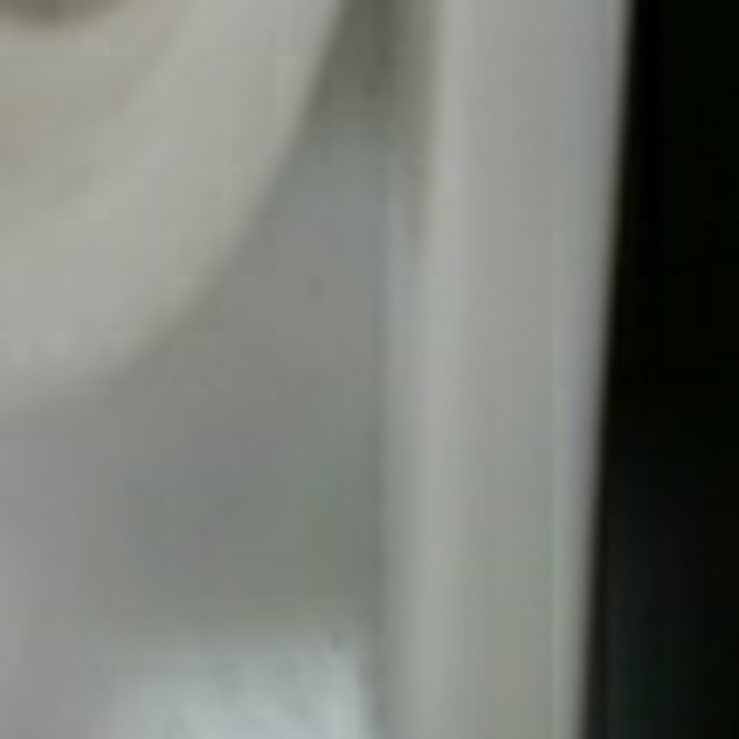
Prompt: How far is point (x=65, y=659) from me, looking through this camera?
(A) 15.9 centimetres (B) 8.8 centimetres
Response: (B) 8.8 centimetres

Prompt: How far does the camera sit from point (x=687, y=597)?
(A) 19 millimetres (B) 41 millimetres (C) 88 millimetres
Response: (C) 88 millimetres

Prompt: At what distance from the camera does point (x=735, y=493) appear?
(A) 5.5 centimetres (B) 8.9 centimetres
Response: (B) 8.9 centimetres

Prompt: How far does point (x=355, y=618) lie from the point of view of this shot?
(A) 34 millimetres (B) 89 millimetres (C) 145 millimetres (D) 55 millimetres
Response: (B) 89 millimetres

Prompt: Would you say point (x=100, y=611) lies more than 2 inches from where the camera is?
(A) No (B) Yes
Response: (B) Yes

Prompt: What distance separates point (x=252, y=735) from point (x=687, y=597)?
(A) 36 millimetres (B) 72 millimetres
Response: (A) 36 millimetres

